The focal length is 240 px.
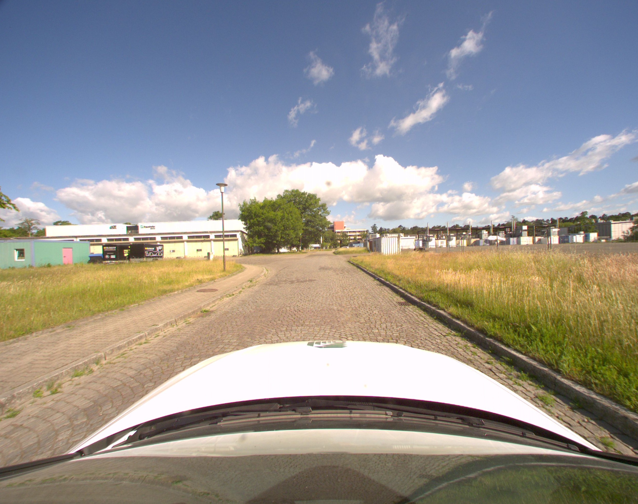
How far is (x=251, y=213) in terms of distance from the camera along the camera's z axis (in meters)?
50.0

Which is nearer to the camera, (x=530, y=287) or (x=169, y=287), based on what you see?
(x=530, y=287)

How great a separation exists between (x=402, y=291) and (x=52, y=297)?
9.34 metres

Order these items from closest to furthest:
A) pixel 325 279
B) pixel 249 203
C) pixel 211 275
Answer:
pixel 325 279 → pixel 211 275 → pixel 249 203

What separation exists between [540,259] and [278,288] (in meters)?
9.69

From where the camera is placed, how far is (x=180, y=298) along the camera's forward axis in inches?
296

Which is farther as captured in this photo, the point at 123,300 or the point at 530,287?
the point at 123,300

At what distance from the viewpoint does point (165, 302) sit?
6993mm

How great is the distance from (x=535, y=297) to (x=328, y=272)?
10.6 metres

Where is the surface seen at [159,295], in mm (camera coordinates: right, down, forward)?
(-5241, 1417, 7618)

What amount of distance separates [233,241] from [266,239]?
24.2 feet

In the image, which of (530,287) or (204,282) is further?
(204,282)

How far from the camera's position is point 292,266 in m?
19.8

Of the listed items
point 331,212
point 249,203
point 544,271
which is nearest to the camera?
point 544,271

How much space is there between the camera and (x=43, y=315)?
4.86m

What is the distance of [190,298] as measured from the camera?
7.48 metres

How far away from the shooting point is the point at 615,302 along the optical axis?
365 centimetres

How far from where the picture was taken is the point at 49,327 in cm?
457

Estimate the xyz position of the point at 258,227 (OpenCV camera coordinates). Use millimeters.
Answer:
(-13737, -4838, 50475)

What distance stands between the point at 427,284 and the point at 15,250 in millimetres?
37490

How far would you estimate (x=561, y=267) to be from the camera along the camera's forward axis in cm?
727

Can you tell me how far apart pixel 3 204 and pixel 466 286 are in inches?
794

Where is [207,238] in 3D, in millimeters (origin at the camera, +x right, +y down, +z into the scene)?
(-25433, -2644, 52373)
